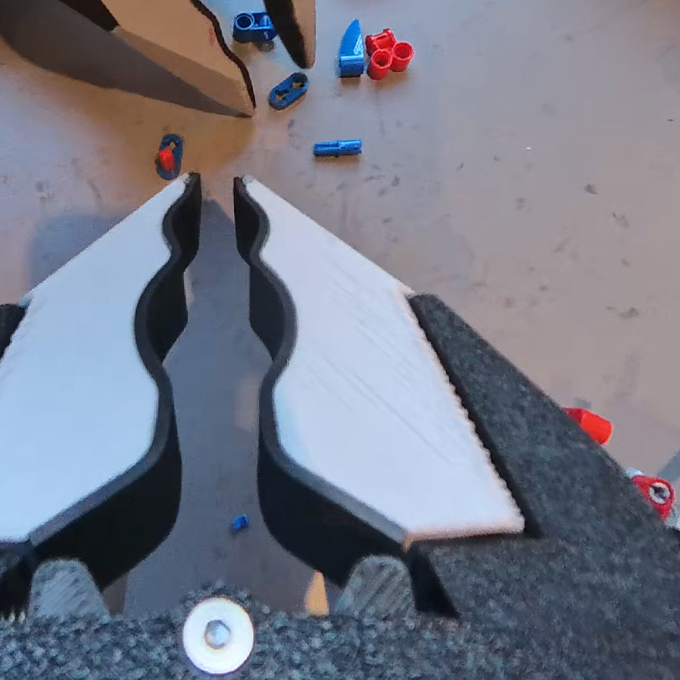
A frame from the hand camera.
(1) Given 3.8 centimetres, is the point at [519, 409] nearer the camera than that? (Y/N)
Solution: N
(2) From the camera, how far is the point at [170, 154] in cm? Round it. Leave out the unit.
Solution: 19
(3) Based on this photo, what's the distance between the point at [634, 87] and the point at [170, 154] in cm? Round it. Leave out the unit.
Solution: 17
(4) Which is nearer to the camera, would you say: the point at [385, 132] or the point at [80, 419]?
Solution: point at [80, 419]
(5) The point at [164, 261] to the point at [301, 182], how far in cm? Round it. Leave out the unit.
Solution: 11
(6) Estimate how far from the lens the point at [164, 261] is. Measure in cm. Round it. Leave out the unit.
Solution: 10
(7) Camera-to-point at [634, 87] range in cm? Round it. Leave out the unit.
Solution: 23
